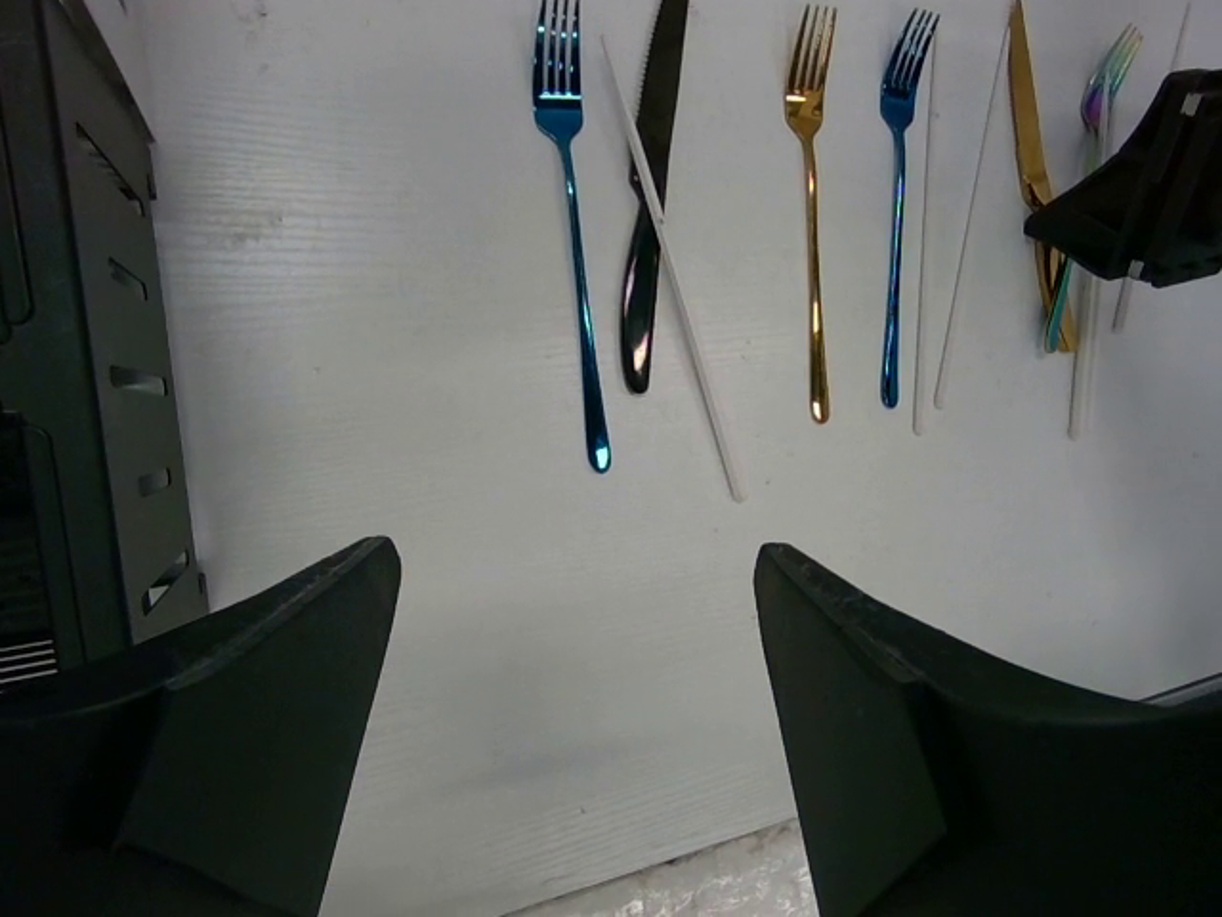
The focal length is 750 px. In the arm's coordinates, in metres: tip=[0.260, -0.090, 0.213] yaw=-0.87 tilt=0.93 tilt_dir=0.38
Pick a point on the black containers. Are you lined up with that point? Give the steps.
Black containers: at (77, 383)
Where the gripper would land, going straight down: (416, 498)
Offset right in the image ≈ -0.099 m
Offset up in the image ≈ 0.036 m
Image right, in the arm's axes = (cos(yaw), sin(yaw)) = (cos(-0.87), sin(-0.87)) = (0.645, -0.764)
Image up, in the arm's axes = (-sin(yaw), cos(yaw)) = (0.764, 0.645)
Move = offset right · image right + offset up · image up = -0.099 · (0.645, -0.764) + 0.036 · (0.764, 0.645) = (-0.036, 0.099) m
Target = tip + move = (0.260, -0.090) + (-0.036, 0.099) = (0.224, 0.009) m
Length of the move = √((-0.036)² + 0.099²) = 0.105 m
Lined up (within 0.02 m)? 0.105 ≥ 0.02, so no
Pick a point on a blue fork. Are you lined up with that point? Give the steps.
Blue fork: at (573, 249)
Where the gripper would land, going straight down: (416, 498)
Offset right in the image ≈ 0.070 m
Offset up in the image ≈ 0.116 m
Image right, in the arm's axes = (cos(yaw), sin(yaw)) = (cos(-0.87), sin(-0.87)) = (0.645, -0.764)
Image up, in the arm's axes = (-sin(yaw), cos(yaw)) = (0.764, 0.645)
Move = offset right · image right + offset up · image up = 0.070 · (0.645, -0.764) + 0.116 · (0.764, 0.645) = (0.134, 0.021) m
Target = tip + move = (0.260, -0.090) + (0.134, 0.021) = (0.394, -0.069) m
Length of the move = √(0.134² + 0.021²) = 0.136 m
Lined up (within 0.02 m)? 0.136 ≥ 0.02, so no
